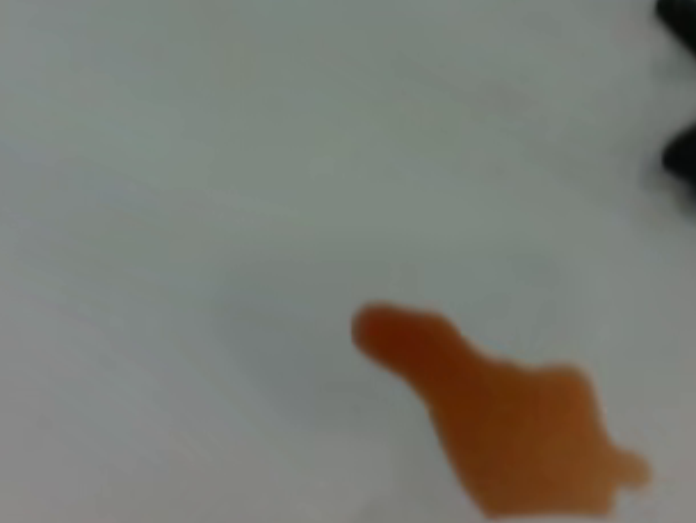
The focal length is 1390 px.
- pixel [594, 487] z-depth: 38.7 cm
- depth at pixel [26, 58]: 45.4 cm
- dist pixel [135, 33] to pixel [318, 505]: 18.7 cm
